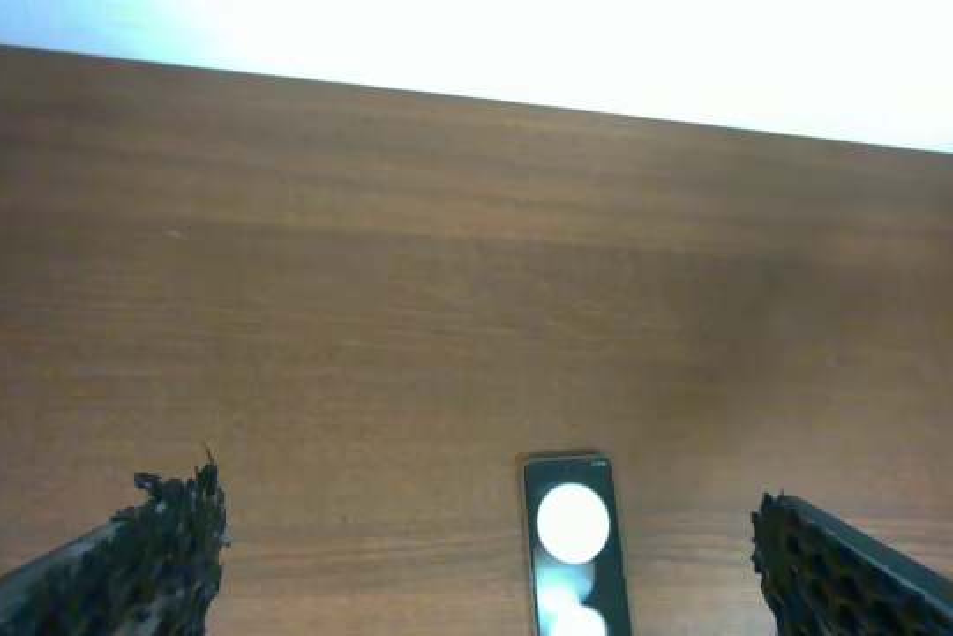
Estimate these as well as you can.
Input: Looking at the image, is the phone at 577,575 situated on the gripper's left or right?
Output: right
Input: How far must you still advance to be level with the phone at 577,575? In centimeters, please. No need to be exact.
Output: approx. 22 centimeters
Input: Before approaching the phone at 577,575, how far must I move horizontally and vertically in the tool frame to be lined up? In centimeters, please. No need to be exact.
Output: right 6 centimeters and down 28 centimeters
